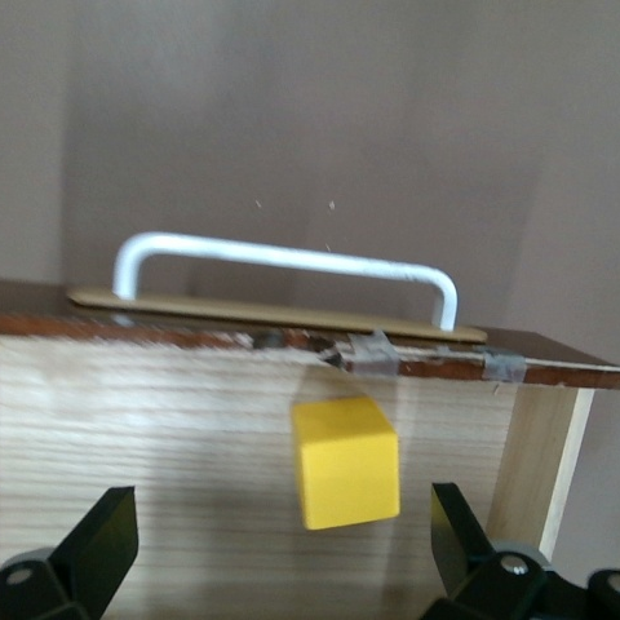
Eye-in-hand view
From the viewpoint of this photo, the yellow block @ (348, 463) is 9.5 inches away.
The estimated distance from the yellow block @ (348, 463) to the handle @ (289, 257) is 4.1 inches.
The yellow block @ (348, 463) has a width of 2.0 inches.
